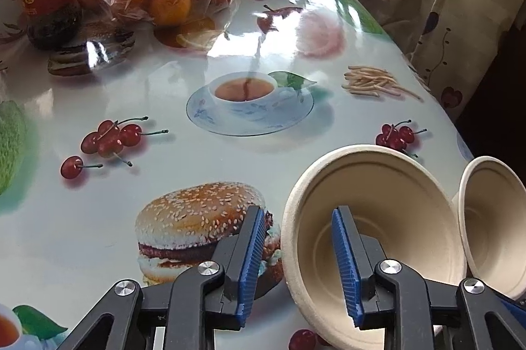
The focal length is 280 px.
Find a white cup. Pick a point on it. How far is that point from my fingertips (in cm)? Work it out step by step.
Where the fingertips would meet: at (295, 216), depth ~ 13.1 cm
White cup: at (257, 109), depth ~ 22.9 cm
Ahead = object depth - fingertip depth = 22.9 - 13.1 = 9.8 cm
Right of the fingertips ~ -3.1 cm
Down from the fingertips ~ -6.2 cm
Total distance = sqrt(ahead**2 + right**2 + down**2) = sqrt(9.8**2 + (-3.1)**2 + (-6.2)**2) = 12.0 cm
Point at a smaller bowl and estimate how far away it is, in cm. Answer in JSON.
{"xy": [496, 216], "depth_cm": 22.4}
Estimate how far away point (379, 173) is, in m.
0.183
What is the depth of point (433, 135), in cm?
27.6
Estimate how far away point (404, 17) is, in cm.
57.7
